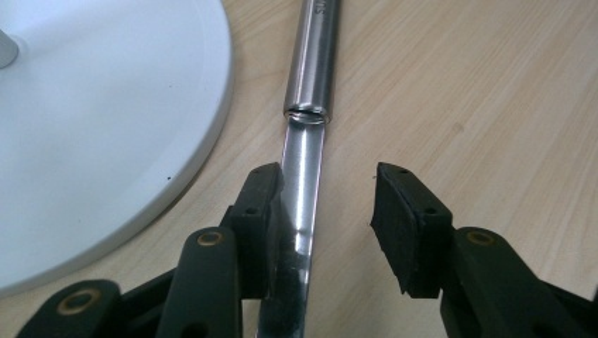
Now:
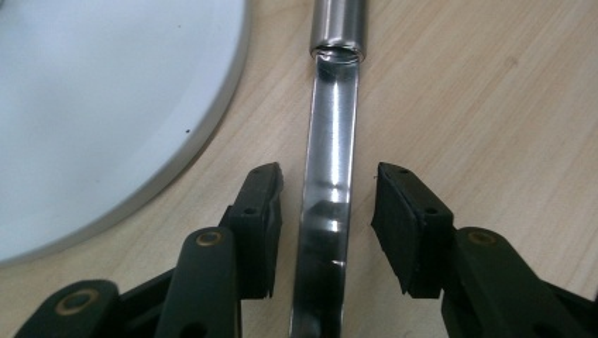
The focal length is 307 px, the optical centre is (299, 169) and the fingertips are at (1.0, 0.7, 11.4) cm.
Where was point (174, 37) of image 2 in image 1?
[165, 95]
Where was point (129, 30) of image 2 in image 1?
[125, 87]
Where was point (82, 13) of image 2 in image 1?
[84, 71]
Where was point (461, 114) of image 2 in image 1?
[416, 171]
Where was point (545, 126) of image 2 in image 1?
[488, 183]
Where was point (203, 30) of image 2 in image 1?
[191, 90]
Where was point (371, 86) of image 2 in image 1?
[337, 144]
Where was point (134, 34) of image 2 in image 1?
[129, 91]
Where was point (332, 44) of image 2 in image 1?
[302, 108]
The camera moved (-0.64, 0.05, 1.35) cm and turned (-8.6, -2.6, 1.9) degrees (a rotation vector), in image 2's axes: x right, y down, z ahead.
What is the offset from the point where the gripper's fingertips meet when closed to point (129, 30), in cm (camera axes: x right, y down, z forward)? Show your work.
Match in image 1: (125, 87)
Lens distortion: small
With the camera's turn undone = (125, 87) rotated by (8.6, 2.6, -1.9) degrees = (131, 44)
Disparity in y = 44 - 30 = 14 px
Pixels from centre = 44 - 169 = -125 px
Depth = (focal length * move down - pixels from centre * move ahead) / disparity = (307 * 0.05 - (-125) * 1.35) / 14 = (15.35 - (-168.75)) / 14 = 184.1 / 14 = 13.2 cm
Right of the camera = (x - centre x) * depth / focal length = (129 - 299) * 13.2 / 307 = -7.3 cm
Down from the camera = (y - centre y) * depth / focal length = (30 - 169) * 13.2 / 307 = -6.0 cm
Offset = (right, down, depth) - fingertips = (-7.3, -6.0, 13.2) - (1.0, 0.7, 11.4) = (-8.3, -6.7, 1.8) cm
Would the fingertips close on that exact spot? no
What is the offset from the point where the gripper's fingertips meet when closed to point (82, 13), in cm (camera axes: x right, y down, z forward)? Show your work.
Match in image 1: (84, 71)
Lens distortion: small
With the camera's turn undone = (84, 71) rotated by (8.6, 2.6, -1.9) degrees = (88, 29)
Disparity in y = 29 - 13 = 16 px
Pixels from centre = 29 - 169 = -140 px
Depth = (focal length * move down - pixels from centre * move ahead) / disparity = (307 * 0.05 - (-140) * 1.35) / 16 = (15.35 - (-189)) / 16 = 204.35 / 16 = 12.8 cm
Right of the camera = (x - centre x) * depth / focal length = (82 - 299) * 12.8 / 307 = -9.0 cm
Down from the camera = (y - centre y) * depth / focal length = (13 - 169) * 12.8 / 307 = -6.5 cm
Offset = (right, down, depth) - fingertips = (-9.0, -6.5, 12.8) - (1.0, 0.7, 11.4) = (-10.0, -7.2, 1.4) cm
Would the fingertips close on that exact spot? no
